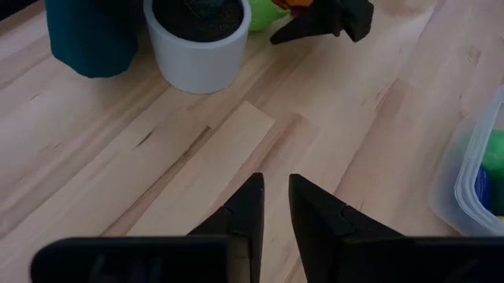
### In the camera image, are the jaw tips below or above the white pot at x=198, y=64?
Below

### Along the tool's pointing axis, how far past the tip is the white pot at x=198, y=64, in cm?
Roughly 14.2 centimetres

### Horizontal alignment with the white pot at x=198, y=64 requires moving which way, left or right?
Left

